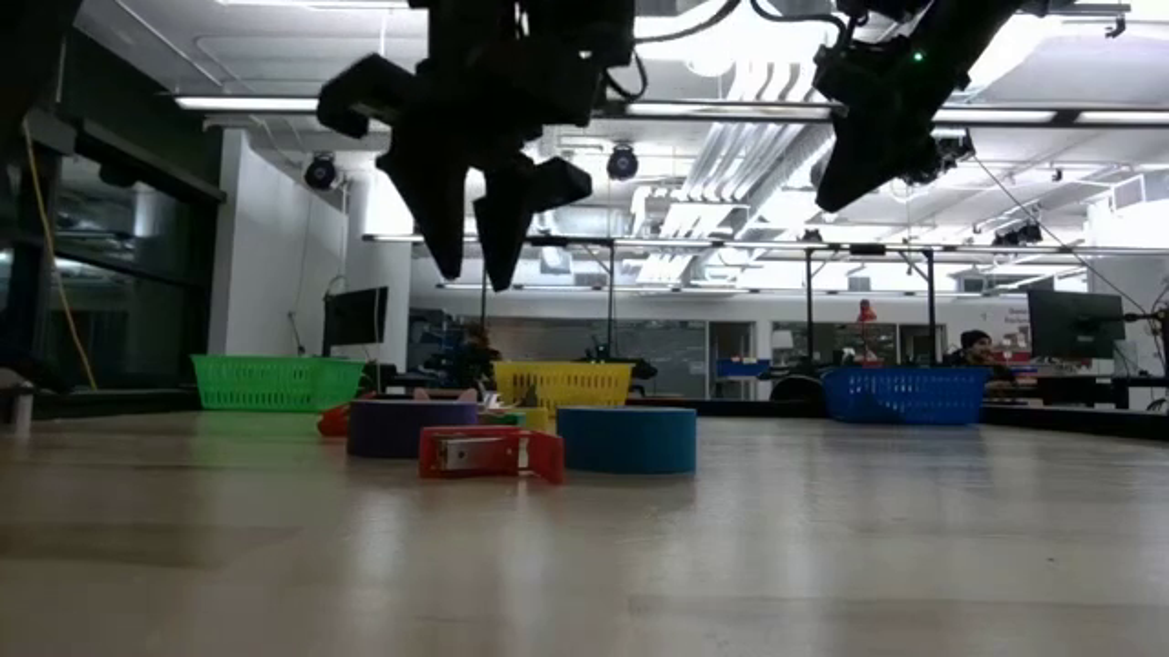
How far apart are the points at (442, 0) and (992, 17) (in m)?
0.41
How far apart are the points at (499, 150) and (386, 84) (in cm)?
9.8
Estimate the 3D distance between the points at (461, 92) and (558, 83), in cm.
6.1
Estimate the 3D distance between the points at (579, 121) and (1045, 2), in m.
0.38
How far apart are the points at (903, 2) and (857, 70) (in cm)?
11.1
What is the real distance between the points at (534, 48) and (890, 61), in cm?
34.5
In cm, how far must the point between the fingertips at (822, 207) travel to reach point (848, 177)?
4.1
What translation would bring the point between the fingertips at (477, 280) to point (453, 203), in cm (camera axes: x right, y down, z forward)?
-0.9, -4.1, -2.2
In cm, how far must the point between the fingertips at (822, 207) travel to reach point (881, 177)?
5.3
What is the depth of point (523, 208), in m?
0.38
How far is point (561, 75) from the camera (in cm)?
31.9
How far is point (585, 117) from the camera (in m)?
0.34
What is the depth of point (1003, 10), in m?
0.45
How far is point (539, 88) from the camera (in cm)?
31.3
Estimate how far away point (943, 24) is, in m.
0.46
